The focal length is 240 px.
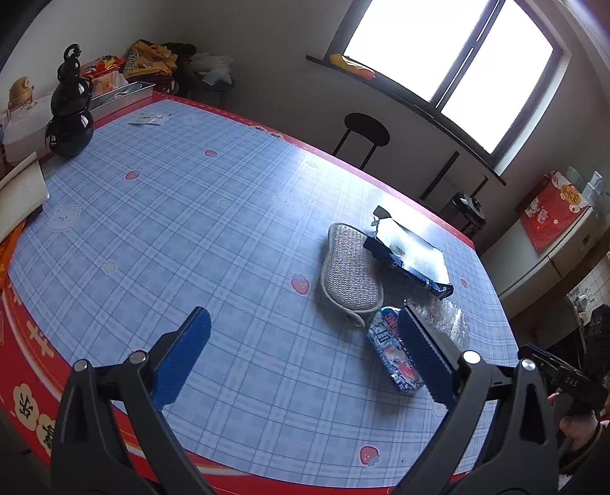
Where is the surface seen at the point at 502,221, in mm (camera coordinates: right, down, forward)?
(1621, -181, 1416)

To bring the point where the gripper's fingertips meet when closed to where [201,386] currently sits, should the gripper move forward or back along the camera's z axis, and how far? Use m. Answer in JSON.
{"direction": "forward", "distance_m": 0.044}

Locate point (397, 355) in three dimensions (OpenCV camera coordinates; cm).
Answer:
(11.3, 13.7, 24.8)

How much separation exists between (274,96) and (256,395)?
52.03 inches

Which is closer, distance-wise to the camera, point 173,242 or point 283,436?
point 283,436

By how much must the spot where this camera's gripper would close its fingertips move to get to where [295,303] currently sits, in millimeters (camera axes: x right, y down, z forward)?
(-11, 37, 145)

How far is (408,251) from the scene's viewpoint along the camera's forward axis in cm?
36.3

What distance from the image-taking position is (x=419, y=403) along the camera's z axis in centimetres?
23.2

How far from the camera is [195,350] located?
0.283 ft

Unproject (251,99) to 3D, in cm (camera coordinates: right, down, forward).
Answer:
(-30.4, -80.6, 111.2)

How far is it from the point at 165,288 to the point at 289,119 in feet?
4.034

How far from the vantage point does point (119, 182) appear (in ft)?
0.911

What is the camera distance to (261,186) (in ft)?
1.298

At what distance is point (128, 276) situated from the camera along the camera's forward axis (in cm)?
20.8

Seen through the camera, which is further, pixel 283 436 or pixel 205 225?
pixel 205 225

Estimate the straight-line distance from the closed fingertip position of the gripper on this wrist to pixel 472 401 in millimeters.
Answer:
101

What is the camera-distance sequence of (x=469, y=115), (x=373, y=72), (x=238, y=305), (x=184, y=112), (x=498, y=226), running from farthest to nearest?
(x=498, y=226) > (x=469, y=115) > (x=373, y=72) > (x=184, y=112) > (x=238, y=305)

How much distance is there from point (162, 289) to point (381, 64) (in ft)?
4.806

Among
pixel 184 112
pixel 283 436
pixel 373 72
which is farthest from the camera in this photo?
pixel 373 72

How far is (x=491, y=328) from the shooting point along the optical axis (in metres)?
0.380

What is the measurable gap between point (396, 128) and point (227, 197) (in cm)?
118.9

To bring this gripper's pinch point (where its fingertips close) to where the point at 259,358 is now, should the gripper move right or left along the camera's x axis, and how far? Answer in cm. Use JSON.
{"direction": "left", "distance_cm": 4.6}

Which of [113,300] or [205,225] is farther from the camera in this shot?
[205,225]

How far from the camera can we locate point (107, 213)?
0.239 metres

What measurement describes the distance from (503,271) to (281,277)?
5.942 ft

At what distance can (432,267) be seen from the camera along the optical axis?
14.05 inches

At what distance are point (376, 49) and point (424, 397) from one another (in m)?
1.507
